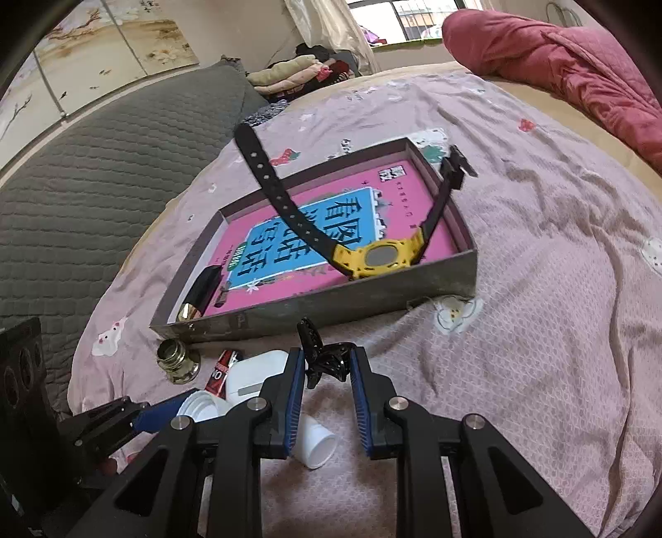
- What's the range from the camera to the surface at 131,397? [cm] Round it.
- The estimated depth of the surface at 131,397 from the camera is 21 cm.
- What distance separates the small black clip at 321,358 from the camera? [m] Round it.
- The distance from the camera to the small black clip at 321,358 is 0.12 m.
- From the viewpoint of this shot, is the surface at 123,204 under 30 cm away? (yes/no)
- No.
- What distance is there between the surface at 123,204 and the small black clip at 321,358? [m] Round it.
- The actual distance between the surface at 123,204 and the small black clip at 321,358 is close to 0.87 m.
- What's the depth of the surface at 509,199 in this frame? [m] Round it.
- The camera sees the surface at 509,199 at a depth of 0.18 m.
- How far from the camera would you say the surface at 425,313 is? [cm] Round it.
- The distance between the lens and the surface at 425,313 is 14 cm.
